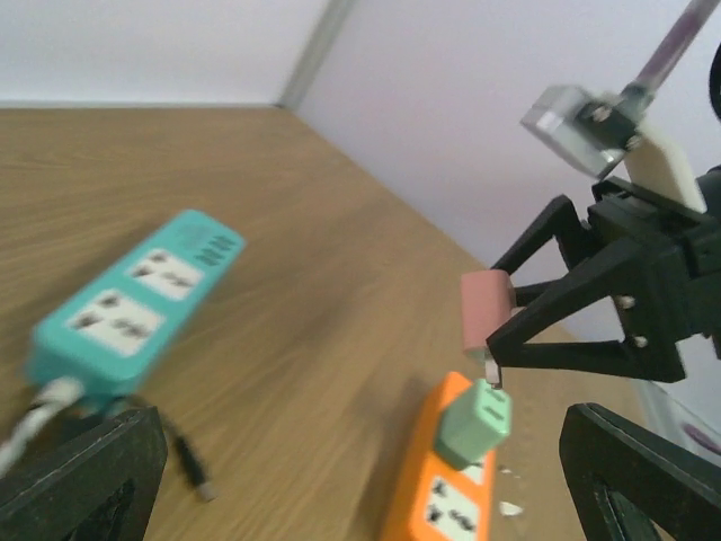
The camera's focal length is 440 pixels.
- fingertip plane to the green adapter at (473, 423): 12.6cm
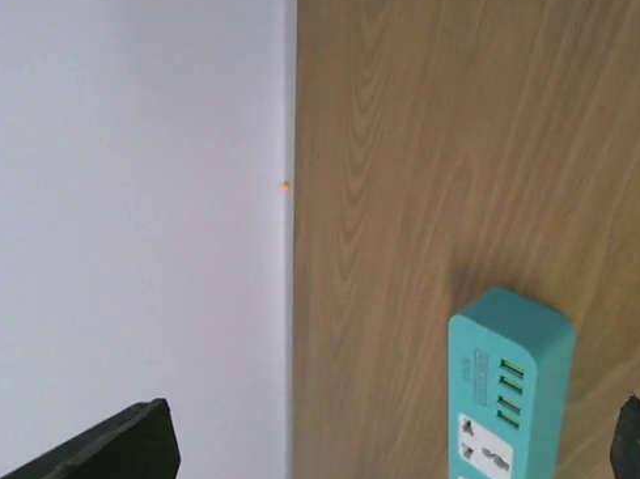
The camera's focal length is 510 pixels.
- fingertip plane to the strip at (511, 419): 10.7cm
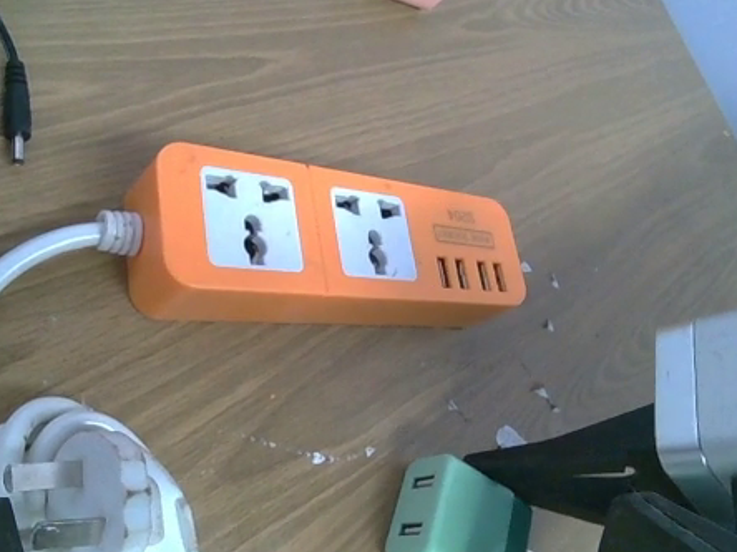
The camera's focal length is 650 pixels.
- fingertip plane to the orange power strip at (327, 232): 14.1cm
